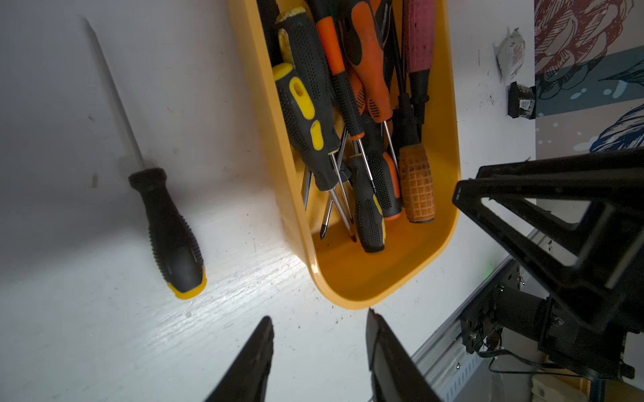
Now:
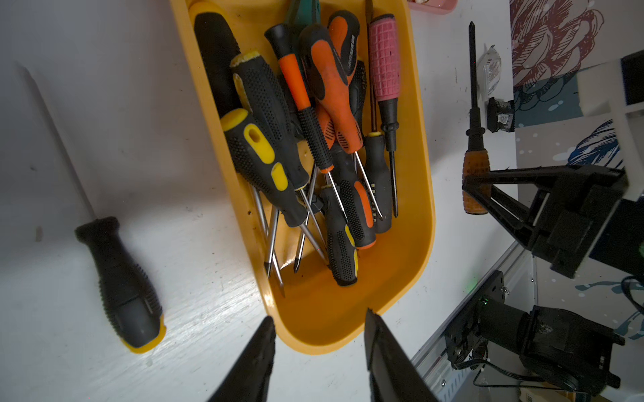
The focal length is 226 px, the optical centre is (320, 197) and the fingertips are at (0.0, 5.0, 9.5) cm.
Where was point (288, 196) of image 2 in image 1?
[322, 158]
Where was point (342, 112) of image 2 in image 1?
[376, 78]
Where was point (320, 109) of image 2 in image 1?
[353, 75]
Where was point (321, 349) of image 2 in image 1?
[354, 305]
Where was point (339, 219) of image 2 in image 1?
[367, 188]
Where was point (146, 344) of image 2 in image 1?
[190, 290]
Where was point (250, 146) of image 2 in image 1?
[294, 100]
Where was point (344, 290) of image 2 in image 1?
[371, 257]
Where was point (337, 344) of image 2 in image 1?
[368, 300]
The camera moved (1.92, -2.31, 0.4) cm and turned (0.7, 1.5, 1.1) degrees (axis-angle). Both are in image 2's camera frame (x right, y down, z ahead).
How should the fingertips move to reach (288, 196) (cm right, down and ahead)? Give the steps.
Match in image 1: (322, 158)
Lens distortion: small
With the camera's turn undone = (322, 158) rotated by (-0.7, -1.5, -1.1) degrees = (315, 161)
Parallax in y = 161 - 196 = -35 px
Pixels from centre = 161 - 197 = -36 px
Depth = (focal length * move down - pixels from centre * move ahead) / parallax = (226 * (-2.31) - (-36) * 0.4) / (-35) = (-522.06 - (-14.4)) / (-35) = -507.66 / (-35) = 14.5 cm
Right of the camera = (x - centre x) * depth / focal length = (288 - 320) * 14.5 / 226 = -2.1 cm
Down from the camera = (y - centre y) * depth / focal length = (196 - 197) * 14.5 / 226 = -0.1 cm
From the fingertips = (right, down, depth) - fingertips = (-2.1, -0.1, 14.5) - (0.0, 5.0, 9.5) = (-2.1, -5.1, 5.0) cm
Between the fingers? no
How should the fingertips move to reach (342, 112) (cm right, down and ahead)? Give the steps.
Match in image 1: (376, 78)
Lens distortion: small
With the camera's turn undone = (376, 78) rotated by (-0.7, -1.5, -1.1) degrees = (367, 81)
Parallax in y = 81 - 112 = -31 px
Pixels from centre = 81 - 197 = -116 px
Depth = (focal length * move down - pixels from centre * move ahead) / parallax = (226 * (-2.31) - (-116) * 0.4) / (-31) = (-522.06 - (-46.4)) / (-31) = -475.66 / (-31) = 15.3 cm
Right of the camera ~ 1.5 cm
Down from the camera ~ -5.4 cm
From the fingertips = (right, down, depth) - fingertips = (1.5, -5.4, 15.3) - (0.0, 5.0, 9.5) = (1.5, -10.4, 5.8) cm
Between the fingers? no
